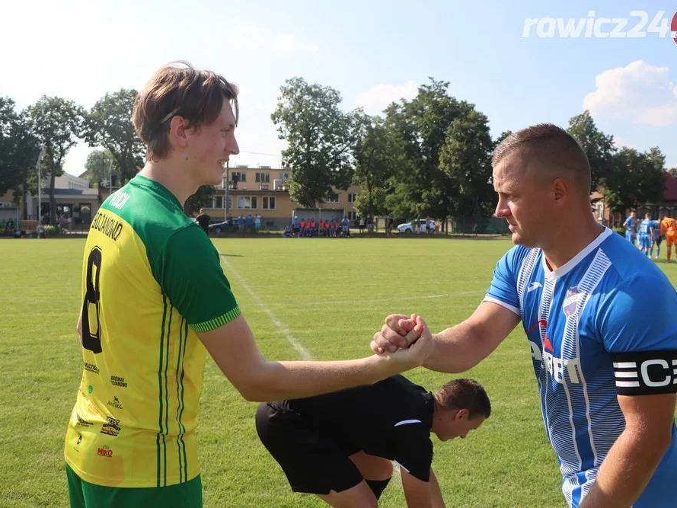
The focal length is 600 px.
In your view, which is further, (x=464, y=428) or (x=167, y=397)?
(x=464, y=428)

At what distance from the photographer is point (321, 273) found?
18.9 metres

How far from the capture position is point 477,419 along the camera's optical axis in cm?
373

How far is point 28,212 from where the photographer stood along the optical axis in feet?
243

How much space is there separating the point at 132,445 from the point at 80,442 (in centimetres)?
25

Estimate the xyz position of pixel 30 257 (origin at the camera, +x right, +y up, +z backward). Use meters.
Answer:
(-12.77, -0.16, -25.00)

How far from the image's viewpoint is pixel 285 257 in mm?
25845

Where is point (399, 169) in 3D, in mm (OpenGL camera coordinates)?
(7004, 9712, -68600)

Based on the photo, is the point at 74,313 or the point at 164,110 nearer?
the point at 164,110

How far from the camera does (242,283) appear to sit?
1627cm

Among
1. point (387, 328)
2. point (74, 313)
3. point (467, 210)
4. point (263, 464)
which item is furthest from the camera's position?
point (467, 210)

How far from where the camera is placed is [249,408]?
6087mm

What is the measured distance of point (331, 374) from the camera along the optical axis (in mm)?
2104

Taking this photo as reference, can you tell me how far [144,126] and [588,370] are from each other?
1831 mm

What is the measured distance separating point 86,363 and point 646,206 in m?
86.1

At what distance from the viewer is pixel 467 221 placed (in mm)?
66375

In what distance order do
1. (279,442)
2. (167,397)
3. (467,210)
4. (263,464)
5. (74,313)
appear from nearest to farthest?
1. (167,397)
2. (279,442)
3. (263,464)
4. (74,313)
5. (467,210)

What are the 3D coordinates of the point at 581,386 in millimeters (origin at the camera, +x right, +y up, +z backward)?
(905, -494, -2215)

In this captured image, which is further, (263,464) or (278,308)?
(278,308)

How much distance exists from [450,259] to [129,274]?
24.7 metres

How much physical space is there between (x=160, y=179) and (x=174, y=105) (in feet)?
0.86

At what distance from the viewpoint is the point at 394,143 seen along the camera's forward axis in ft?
222

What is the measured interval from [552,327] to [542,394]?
1.25ft
